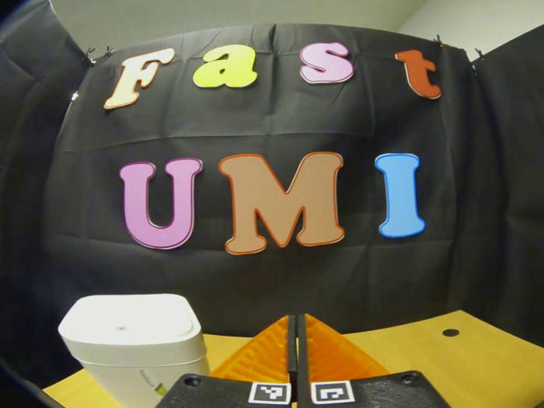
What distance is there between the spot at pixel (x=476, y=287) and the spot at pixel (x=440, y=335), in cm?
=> Roughly 19.6cm.
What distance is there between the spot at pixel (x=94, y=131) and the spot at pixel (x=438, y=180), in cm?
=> Roughly 118.2cm.
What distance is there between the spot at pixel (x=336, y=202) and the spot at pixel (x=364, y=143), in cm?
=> Roughly 20.7cm.
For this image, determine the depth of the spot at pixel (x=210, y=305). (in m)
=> Roughly 0.674m.
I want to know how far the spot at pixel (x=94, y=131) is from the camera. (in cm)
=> Roughly 71.3cm.
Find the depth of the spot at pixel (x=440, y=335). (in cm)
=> Roughly 47.0cm.
